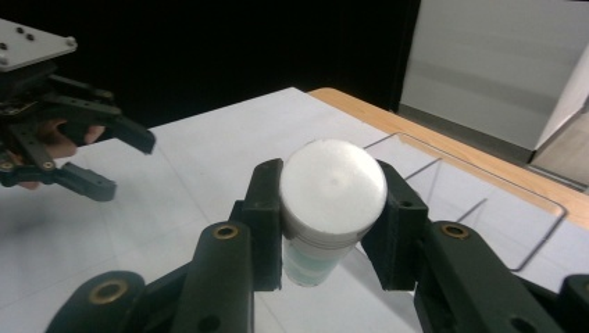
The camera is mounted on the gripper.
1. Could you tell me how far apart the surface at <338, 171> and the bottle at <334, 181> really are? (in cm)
0.3cm
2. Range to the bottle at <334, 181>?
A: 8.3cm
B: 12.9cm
A
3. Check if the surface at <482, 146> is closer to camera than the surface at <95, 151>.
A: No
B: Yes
A
